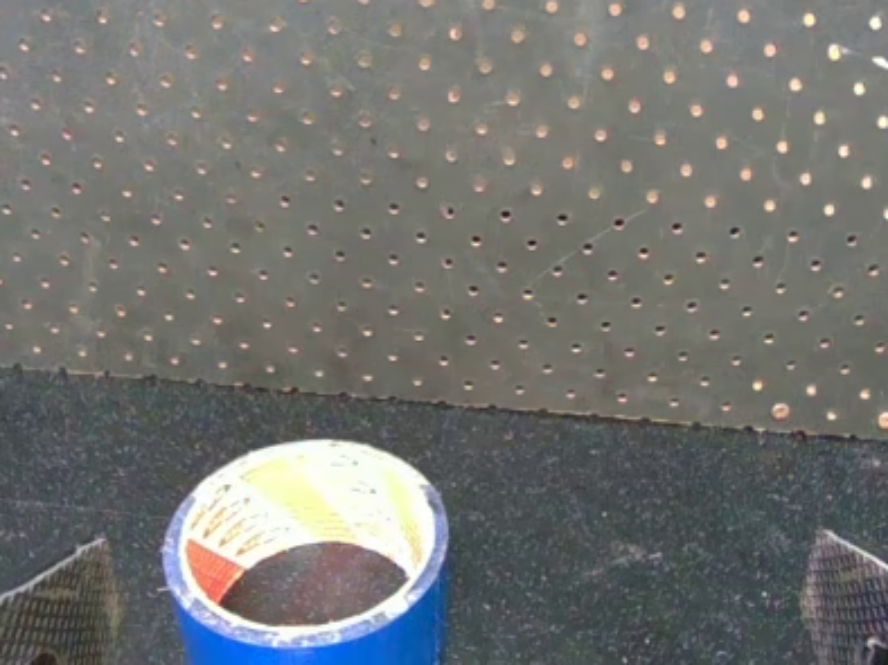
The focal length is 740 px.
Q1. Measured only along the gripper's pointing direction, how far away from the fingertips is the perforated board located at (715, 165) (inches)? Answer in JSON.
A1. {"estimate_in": 9.3}

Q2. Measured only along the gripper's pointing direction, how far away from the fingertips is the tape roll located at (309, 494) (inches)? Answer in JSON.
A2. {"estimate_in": 5.5}

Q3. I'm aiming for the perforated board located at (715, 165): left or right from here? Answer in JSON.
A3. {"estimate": "right"}

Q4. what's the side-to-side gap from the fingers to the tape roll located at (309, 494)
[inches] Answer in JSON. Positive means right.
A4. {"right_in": -2.4}

